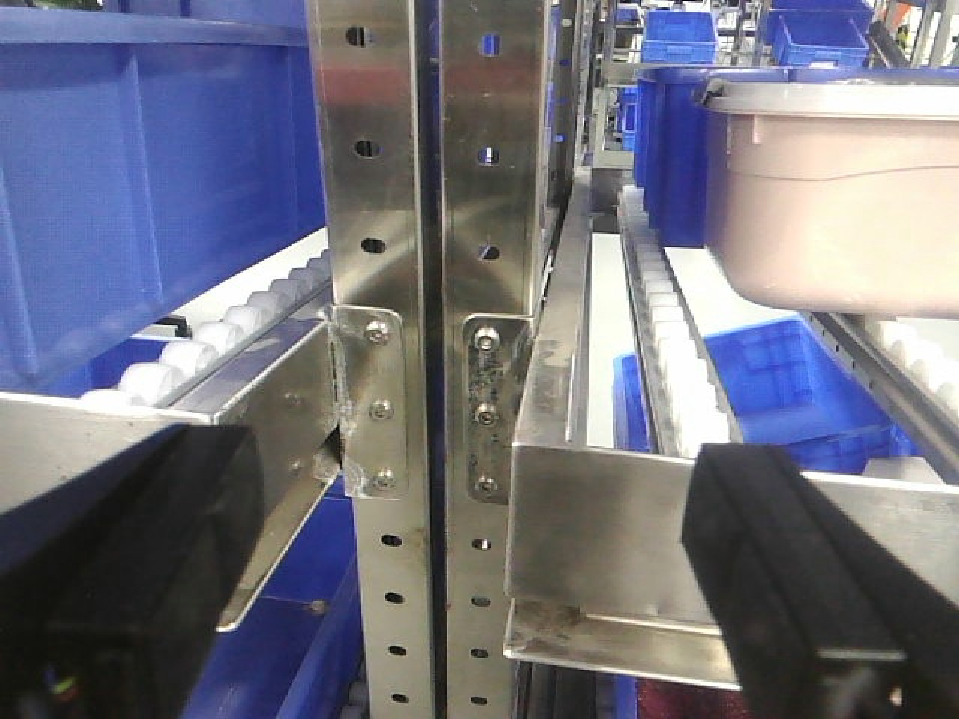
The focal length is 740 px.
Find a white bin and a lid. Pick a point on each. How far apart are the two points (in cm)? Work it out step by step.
White bin: pixel (833, 210), depth ≈ 49.0 cm
Lid: pixel (857, 98), depth ≈ 44.6 cm
Difference in the image plane ≈ 6.1 cm
Depth difference = 49.0 - 44.6 = 4.4 cm
Total distance = √(difference in the image plane² + depth difference²) = √(6.1² + 4.4²) = 7.5 cm
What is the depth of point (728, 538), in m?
0.096
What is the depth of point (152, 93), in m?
0.409
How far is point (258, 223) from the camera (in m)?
0.555
